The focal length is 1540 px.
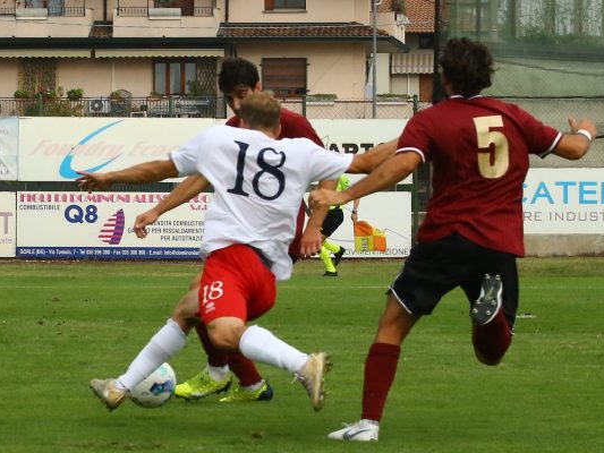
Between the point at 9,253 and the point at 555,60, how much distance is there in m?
11.0

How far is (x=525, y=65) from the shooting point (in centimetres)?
2875

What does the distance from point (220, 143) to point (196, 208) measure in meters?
21.4

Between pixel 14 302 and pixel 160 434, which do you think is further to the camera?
pixel 14 302

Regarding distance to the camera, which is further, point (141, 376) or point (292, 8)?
point (292, 8)

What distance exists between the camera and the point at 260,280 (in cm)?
795

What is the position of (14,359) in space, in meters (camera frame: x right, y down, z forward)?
(-2.12, 0.98, 11.34)

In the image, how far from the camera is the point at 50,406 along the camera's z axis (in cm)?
880

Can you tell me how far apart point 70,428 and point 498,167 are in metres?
2.54

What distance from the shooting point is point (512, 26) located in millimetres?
28548

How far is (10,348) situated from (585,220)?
1851cm

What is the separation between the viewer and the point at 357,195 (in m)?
7.35

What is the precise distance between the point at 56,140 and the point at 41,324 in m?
16.2

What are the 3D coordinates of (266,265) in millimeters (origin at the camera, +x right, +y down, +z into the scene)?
(-184, 204, 8055)

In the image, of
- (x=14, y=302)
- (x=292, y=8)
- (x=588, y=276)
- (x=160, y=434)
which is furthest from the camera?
(x=292, y=8)

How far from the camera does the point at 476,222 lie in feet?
25.0

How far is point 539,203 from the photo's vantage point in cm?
2885

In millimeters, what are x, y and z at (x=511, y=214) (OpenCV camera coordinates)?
(1048, -59, 7707)

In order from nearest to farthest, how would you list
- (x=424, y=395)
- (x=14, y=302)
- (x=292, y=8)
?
(x=424, y=395) → (x=14, y=302) → (x=292, y=8)

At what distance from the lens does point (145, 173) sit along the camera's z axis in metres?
8.34

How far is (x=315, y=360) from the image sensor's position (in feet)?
24.0

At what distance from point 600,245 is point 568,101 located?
112 inches

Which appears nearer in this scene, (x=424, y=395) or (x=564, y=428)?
(x=564, y=428)
